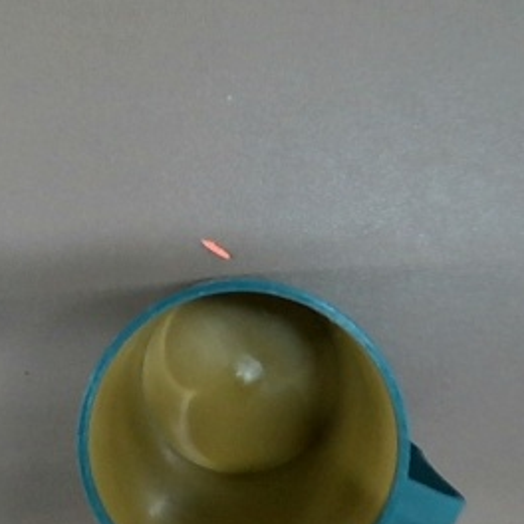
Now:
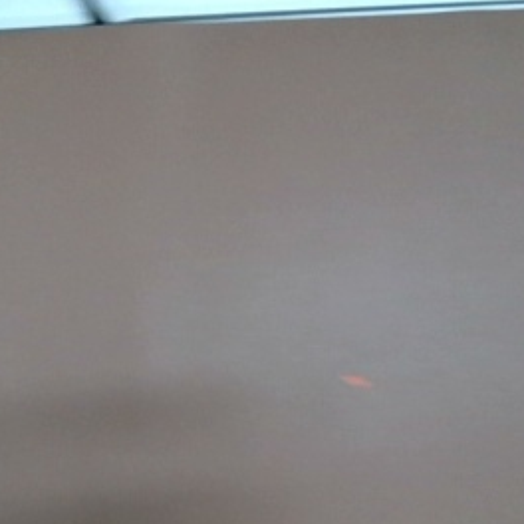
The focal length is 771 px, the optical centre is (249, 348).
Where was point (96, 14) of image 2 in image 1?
out of view
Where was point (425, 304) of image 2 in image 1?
[334, 112]
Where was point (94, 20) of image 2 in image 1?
out of view
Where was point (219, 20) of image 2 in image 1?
out of view
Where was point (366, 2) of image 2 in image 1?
out of view
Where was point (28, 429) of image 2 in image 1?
out of view
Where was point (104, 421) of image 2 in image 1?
out of view
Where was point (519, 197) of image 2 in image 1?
out of view
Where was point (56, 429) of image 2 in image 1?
out of view
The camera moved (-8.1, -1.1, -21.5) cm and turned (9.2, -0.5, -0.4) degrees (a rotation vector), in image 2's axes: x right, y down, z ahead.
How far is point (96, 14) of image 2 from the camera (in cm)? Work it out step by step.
Match in image 1: out of view, so can't triangulate
Depth ~ 50.6 cm
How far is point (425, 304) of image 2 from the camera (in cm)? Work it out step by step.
Match in image 1: (334, 112)
Lens distortion: small
Corrected for the turn = (334, 112) rotated by (-9.2, 0.5, 0.4) degrees = (339, 243)
Parallax in x = 339 - 425 = -86 px
Pixels from centre = 339 - 249 = 90 px
Depth = (focal length * move right - pixels from centre * move ahead) / parallax = (771 * (-8.1) - 90 * (-21.5)) / (-86) = (-6245.1 - (-1935)) / (-86) = -4310.1 / (-86) = 50.1 cm
